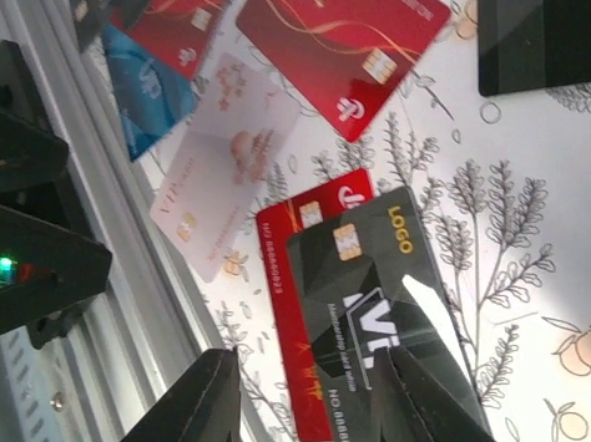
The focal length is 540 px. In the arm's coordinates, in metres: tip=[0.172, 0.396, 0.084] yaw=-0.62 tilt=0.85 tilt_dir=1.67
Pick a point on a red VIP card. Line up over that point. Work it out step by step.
Red VIP card: at (341, 20)
Going straight down, the gripper lands at: (475, 336)
Gap right in the image ≈ -0.041 m
Gap up in the image ≈ 0.107 m
Image right, in the arm's axes = (cos(yaw), sin(yaw)) = (cos(-0.62), sin(-0.62)) = (0.814, -0.581)
Image up, in the arm's axes = (-sin(yaw), cos(yaw)) = (0.581, 0.814)
Move = gap right · image right + gap up · image up = -0.041 · (0.814, -0.581) + 0.107 · (0.581, 0.814) = (0.029, 0.111) m
New position = tip + move = (0.172, 0.396) + (0.029, 0.111) = (0.201, 0.507) m
Distance to move = √(0.029² + 0.111²) = 0.115 m
Already lined up (within 0.02 m)? 0.115 ≥ 0.02, so no
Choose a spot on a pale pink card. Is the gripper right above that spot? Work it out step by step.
Pale pink card: at (246, 116)
Going straight down, the gripper lands at: (475, 336)
Gap right in the image ≈ -0.089 m
Gap up in the image ≈ 0.082 m
Image right, in the arm's axes = (cos(yaw), sin(yaw)) = (cos(-0.62), sin(-0.62)) = (0.814, -0.581)
Image up, in the arm's axes = (-sin(yaw), cos(yaw)) = (0.581, 0.814)
Move = gap right · image right + gap up · image up = -0.089 · (0.814, -0.581) + 0.082 · (0.581, 0.814) = (-0.025, 0.118) m
New position = tip + move = (0.172, 0.396) + (-0.025, 0.118) = (0.147, 0.514) m
Distance to move = √((-0.025)² + 0.118²) = 0.121 m
Lined up (within 0.02 m)? 0.121 ≥ 0.02, so no
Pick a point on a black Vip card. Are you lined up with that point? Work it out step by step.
Black Vip card: at (359, 257)
Going straight down, the gripper lands at: (475, 336)
Gap right in the image ≈ -0.037 m
Gap up in the image ≈ 0.023 m
Image right, in the arm's axes = (cos(yaw), sin(yaw)) = (cos(-0.62), sin(-0.62)) = (0.814, -0.581)
Image up, in the arm's axes = (-sin(yaw), cos(yaw)) = (0.581, 0.814)
Move = gap right · image right + gap up · image up = -0.037 · (0.814, -0.581) + 0.023 · (0.581, 0.814) = (-0.017, 0.040) m
New position = tip + move = (0.172, 0.396) + (-0.017, 0.040) = (0.155, 0.436) m
Distance to move = √((-0.017)² + 0.040²) = 0.043 m
Lined up (within 0.02 m)? 0.043 ≥ 0.02, so no
